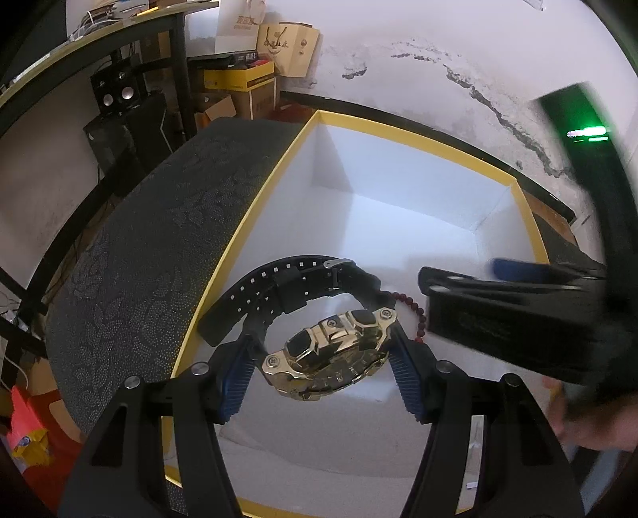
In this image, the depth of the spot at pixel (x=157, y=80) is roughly 0.68 m.
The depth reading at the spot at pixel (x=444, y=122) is 1.19 m.
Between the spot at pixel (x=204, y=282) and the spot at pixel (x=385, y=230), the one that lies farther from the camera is the spot at pixel (x=385, y=230).
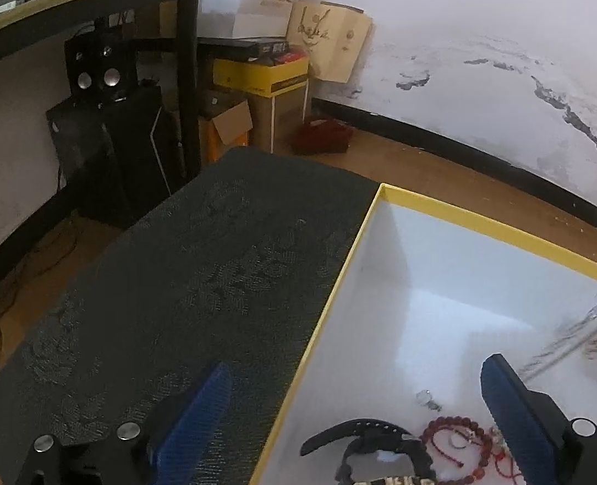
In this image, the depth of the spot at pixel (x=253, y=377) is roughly 0.25 m.
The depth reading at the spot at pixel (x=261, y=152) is 0.51 m.
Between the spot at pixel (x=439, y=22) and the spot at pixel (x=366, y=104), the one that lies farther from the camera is the spot at pixel (x=366, y=104).
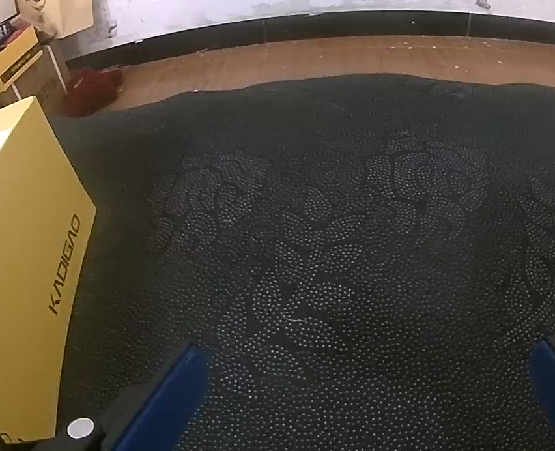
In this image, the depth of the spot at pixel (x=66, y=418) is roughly 0.19 m.
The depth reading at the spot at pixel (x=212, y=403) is 0.19 m.
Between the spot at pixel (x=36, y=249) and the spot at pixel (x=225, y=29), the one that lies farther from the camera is the spot at pixel (x=225, y=29).
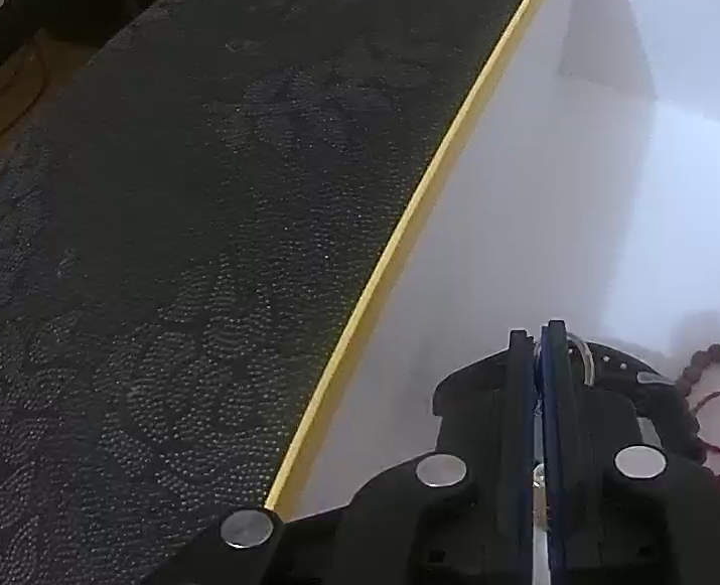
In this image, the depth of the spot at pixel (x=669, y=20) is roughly 0.23 m.
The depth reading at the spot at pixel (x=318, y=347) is 0.24 m.
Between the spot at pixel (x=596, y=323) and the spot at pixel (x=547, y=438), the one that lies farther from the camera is the spot at pixel (x=596, y=323).
